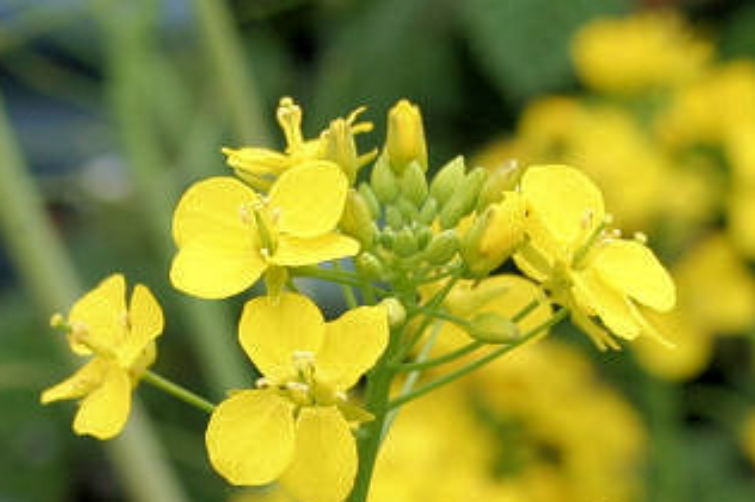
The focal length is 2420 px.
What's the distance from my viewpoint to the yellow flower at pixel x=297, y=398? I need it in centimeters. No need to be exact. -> 19 centimeters
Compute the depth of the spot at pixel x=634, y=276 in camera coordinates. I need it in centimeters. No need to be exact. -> 20 centimeters
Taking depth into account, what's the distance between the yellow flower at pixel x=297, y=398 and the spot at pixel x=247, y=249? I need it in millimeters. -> 13 millimeters
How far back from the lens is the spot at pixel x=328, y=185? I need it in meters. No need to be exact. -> 0.19 meters
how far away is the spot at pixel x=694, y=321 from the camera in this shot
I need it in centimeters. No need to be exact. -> 36 centimeters
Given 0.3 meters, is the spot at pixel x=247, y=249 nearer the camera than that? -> Yes
